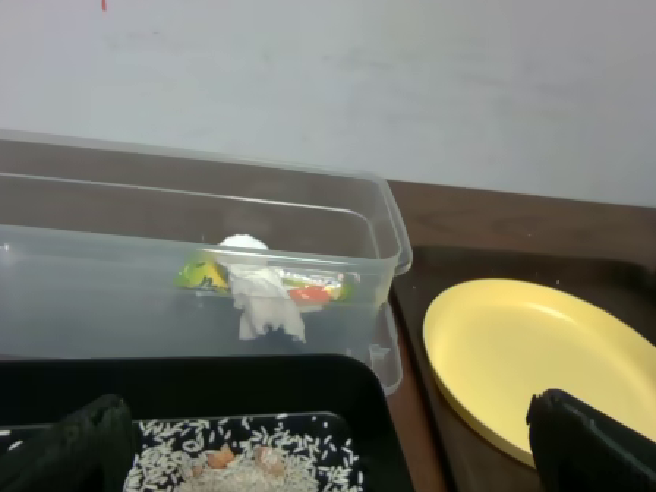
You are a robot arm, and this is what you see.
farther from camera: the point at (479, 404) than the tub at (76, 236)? yes
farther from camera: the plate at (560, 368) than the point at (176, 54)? no
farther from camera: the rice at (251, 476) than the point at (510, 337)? no
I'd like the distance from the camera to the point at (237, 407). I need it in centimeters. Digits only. 27.4
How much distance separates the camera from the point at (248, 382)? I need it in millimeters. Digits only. 269
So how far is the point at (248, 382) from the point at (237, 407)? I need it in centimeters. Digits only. 1.8
